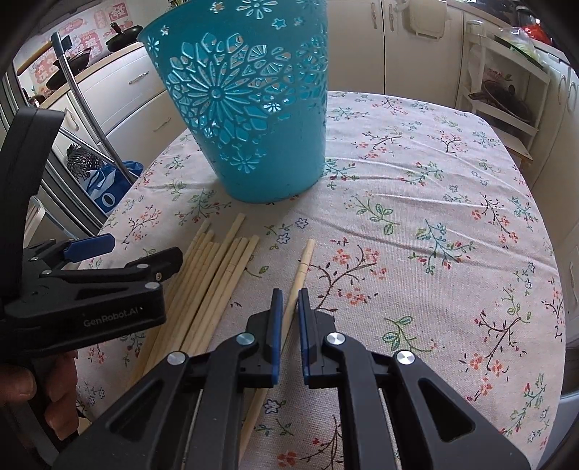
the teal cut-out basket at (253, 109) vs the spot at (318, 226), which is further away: Comparing how far the teal cut-out basket at (253, 109) and the spot at (318, 226) are from the camera, the farther is the spot at (318, 226).
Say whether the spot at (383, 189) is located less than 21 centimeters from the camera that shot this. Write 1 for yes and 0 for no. 1
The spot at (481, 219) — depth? From the viewpoint of this photo, the spot at (481, 219) is 13.4 centimeters away.
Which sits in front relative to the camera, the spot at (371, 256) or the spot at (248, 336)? Measured from the camera, the closer of the spot at (371, 256) and the spot at (248, 336) is the spot at (248, 336).
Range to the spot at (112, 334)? Looking through the camera, the spot at (112, 334) is about 6.8 centimeters away.
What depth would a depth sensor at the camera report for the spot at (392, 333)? As far as I can tell, the spot at (392, 333) is 10.8 centimeters from the camera.
